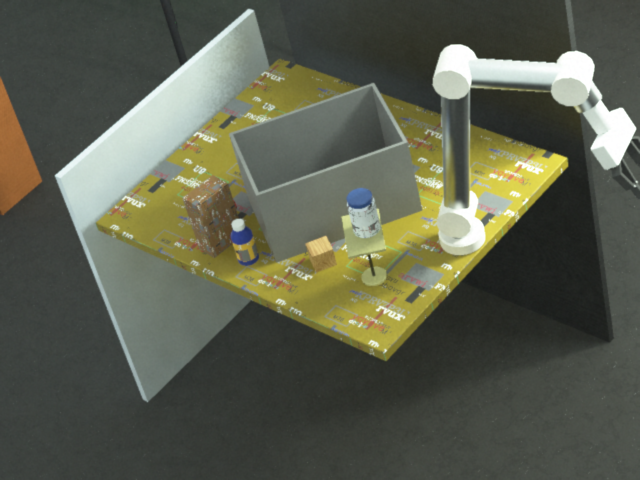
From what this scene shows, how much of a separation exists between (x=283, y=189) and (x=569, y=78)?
75.3 cm

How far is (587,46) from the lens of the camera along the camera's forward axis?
5902 millimetres

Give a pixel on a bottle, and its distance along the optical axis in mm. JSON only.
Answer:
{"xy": [244, 243], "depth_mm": 4321}

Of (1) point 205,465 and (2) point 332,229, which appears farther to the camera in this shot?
(1) point 205,465

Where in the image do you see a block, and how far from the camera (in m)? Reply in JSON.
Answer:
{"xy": [321, 254], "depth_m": 4.272}

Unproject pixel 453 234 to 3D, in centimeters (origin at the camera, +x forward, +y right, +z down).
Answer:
(421.3, 31.3, -1.3)

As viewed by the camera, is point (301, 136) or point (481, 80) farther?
point (301, 136)

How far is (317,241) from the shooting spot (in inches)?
169.39

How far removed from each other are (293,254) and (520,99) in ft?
2.298

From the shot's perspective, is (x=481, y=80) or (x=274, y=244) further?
(x=274, y=244)

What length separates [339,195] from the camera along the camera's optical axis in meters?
4.283

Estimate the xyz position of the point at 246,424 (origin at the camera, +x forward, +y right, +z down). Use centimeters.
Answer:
(497.2, -20.3, 51.0)

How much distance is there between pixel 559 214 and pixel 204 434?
3.792ft

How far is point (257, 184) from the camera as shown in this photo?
4.516m

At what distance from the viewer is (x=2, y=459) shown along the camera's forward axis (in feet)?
16.599

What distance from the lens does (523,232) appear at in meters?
4.857

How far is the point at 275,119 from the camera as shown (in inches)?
173.54

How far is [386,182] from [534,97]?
1.506 ft

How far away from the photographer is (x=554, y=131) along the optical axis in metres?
4.494
